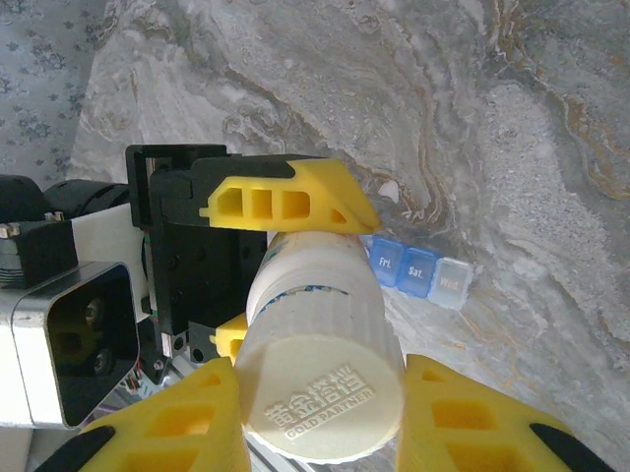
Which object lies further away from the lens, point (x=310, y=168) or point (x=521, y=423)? point (x=310, y=168)
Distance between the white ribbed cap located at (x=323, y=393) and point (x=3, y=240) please 96 mm
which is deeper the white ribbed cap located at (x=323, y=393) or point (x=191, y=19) point (x=191, y=19)
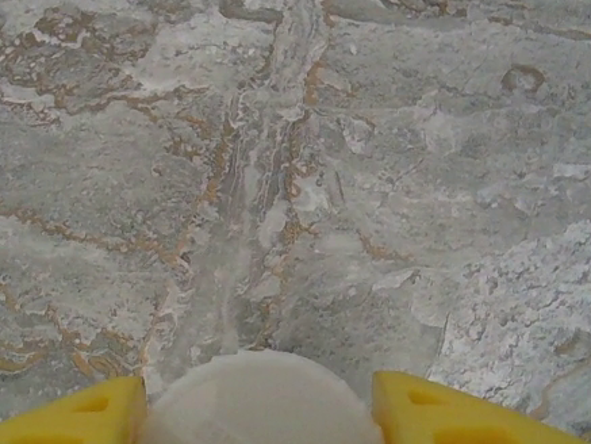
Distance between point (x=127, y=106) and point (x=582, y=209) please 165 mm
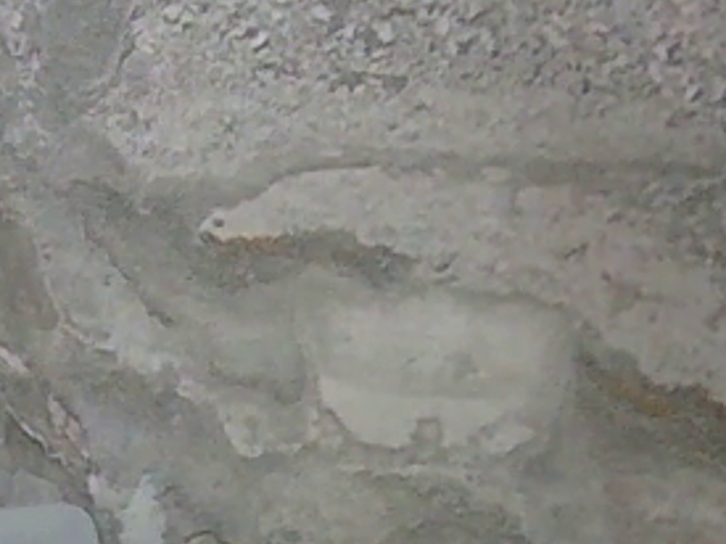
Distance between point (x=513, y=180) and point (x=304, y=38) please 24 mm
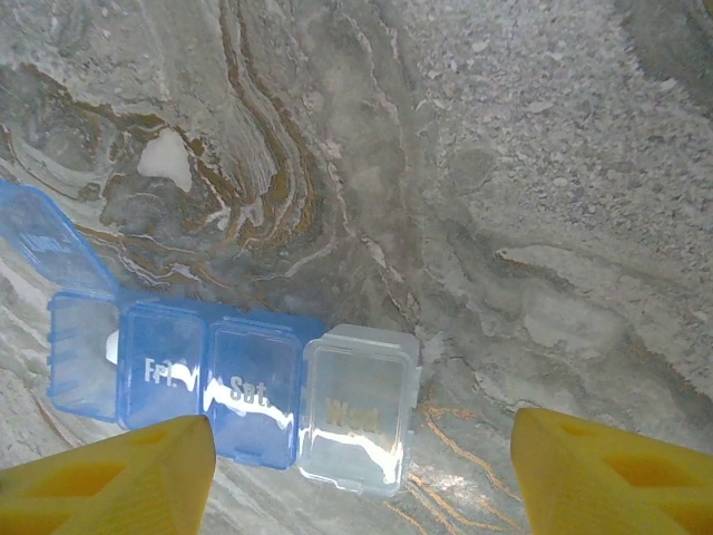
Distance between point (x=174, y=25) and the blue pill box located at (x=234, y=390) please 116 mm
